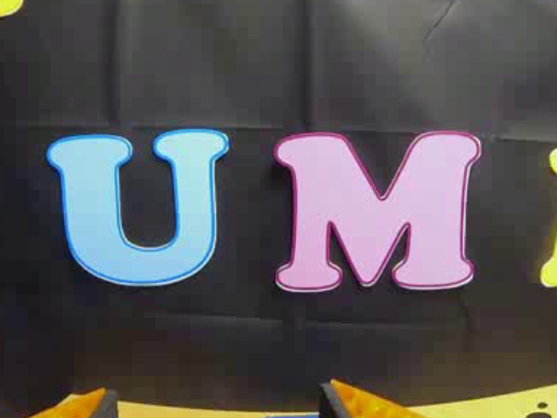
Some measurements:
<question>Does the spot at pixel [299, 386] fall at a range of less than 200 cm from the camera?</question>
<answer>yes</answer>
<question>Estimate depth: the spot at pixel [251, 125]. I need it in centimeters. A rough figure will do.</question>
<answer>83 cm</answer>
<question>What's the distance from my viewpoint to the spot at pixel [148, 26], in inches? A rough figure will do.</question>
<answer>31 in</answer>
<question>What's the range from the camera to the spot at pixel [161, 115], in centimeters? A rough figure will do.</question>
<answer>81 cm</answer>
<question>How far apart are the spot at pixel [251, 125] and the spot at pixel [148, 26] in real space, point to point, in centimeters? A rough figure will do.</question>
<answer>29 cm</answer>
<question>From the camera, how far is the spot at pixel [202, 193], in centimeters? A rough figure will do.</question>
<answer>83 cm</answer>
